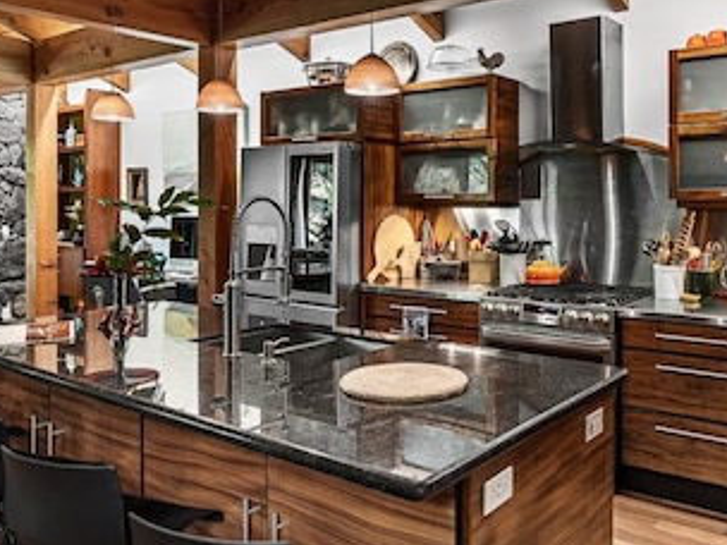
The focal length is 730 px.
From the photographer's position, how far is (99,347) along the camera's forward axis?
280 cm

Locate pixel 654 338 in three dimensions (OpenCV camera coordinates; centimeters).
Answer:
(136, 30, 335)

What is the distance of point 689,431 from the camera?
10.8 ft

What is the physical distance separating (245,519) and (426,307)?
243 cm

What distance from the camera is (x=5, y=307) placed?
808cm

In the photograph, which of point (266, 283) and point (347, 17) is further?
point (266, 283)

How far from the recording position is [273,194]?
4920 mm

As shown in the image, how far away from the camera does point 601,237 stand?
4216 millimetres

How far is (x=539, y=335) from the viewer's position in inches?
145

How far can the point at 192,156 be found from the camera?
6794mm

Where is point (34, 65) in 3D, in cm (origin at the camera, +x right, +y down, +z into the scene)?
(-270, -174, 630)

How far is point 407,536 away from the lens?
1679 millimetres

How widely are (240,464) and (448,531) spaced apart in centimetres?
67

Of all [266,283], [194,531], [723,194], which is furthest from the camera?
[266,283]

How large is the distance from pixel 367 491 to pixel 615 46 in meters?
3.06

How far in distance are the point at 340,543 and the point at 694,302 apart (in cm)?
238

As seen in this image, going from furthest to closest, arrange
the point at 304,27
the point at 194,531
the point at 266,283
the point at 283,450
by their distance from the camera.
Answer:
the point at 266,283 > the point at 304,27 > the point at 194,531 > the point at 283,450

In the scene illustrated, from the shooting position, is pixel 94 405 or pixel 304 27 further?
pixel 304 27

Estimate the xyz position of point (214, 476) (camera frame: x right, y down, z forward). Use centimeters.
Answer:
(-39, 55, 213)

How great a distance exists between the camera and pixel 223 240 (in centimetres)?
495

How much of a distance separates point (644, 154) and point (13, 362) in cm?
323

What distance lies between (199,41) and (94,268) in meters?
2.94

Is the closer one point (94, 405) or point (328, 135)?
point (94, 405)
